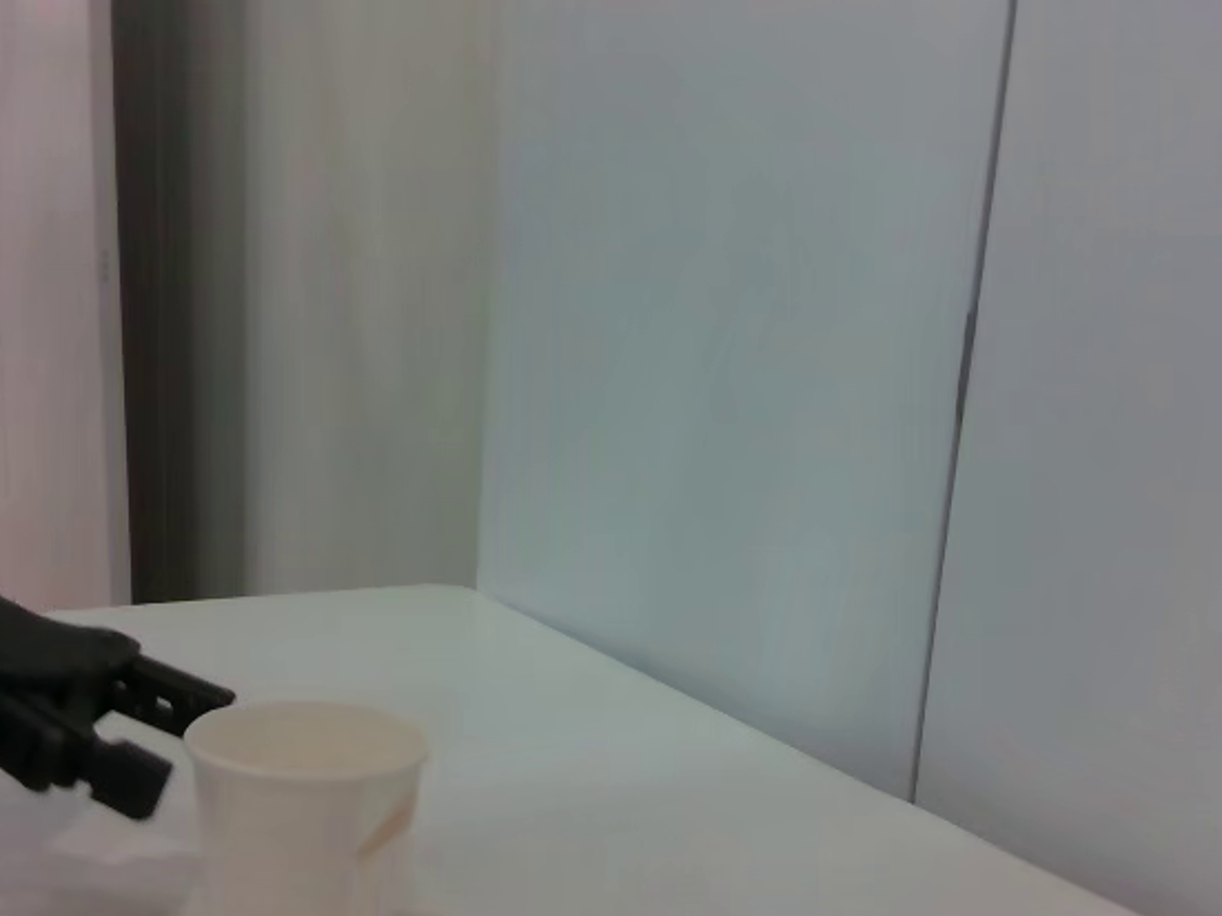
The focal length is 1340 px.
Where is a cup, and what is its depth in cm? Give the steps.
Position in the image: (307, 786)
Endpoints: (204, 865), (403, 852)
Size in pixels = sqrt((403 - 204)^2 + (865 - 852)^2) = 199 px
Actual size: about 5.9 cm
Depth = focal length * actual size / size in pixels = 1340 * 5.9 / 199 = 39.7 cm
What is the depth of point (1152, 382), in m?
0.49
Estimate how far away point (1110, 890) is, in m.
0.52
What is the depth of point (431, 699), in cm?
70.1
